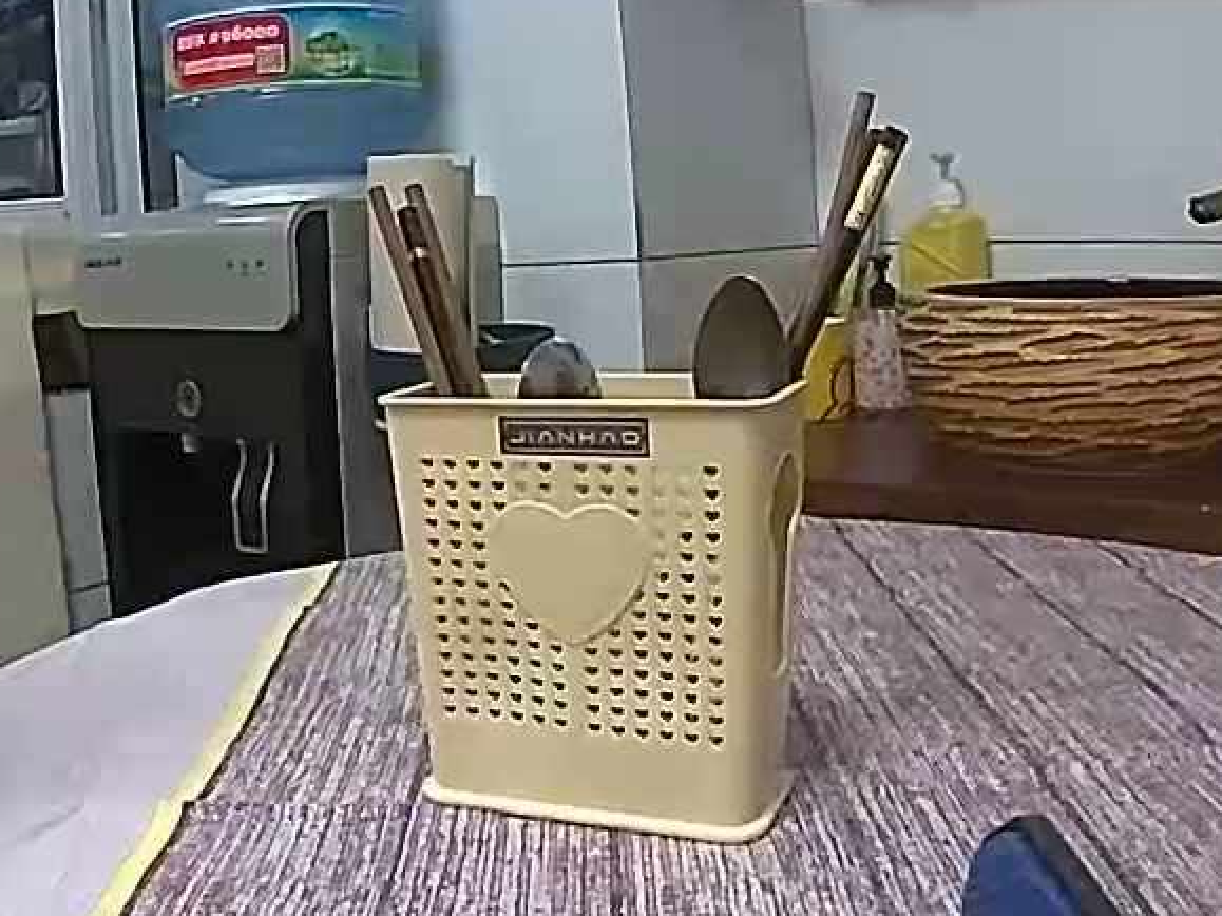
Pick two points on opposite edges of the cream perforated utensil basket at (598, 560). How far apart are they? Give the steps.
Actual size ~ 13.6 cm
Edges: (409, 598), (788, 609)
Apparent size = sqrt((788 - 409)**2 + (609 - 598)**2) = 379 px
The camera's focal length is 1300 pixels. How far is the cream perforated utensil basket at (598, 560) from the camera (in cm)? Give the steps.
Distance from the camera = focal length * actual size / apparent size = 1300 * 13.6 / 379 = 46.6 cm
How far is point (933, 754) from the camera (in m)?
0.48
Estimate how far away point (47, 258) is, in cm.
126.3
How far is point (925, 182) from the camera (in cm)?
137.5
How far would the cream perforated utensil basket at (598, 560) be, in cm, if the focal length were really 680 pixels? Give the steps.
Distance from the camera = focal length * actual size / apparent size = 680 * 13.6 / 379 = 24.4 cm
